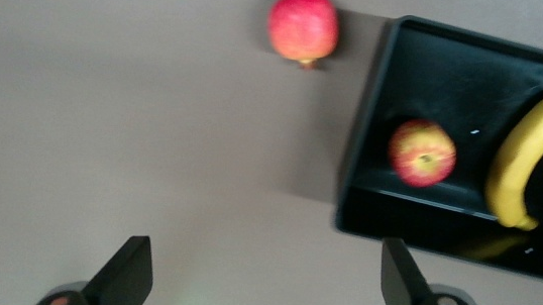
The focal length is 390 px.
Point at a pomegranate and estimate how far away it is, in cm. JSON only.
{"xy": [302, 22], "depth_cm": 39.8}
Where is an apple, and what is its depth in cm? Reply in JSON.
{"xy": [421, 148], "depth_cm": 43.3}
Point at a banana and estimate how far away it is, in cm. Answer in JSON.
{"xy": [535, 133], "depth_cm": 45.0}
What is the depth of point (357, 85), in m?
0.486
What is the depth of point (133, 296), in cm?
13.5
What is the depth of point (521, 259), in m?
0.453
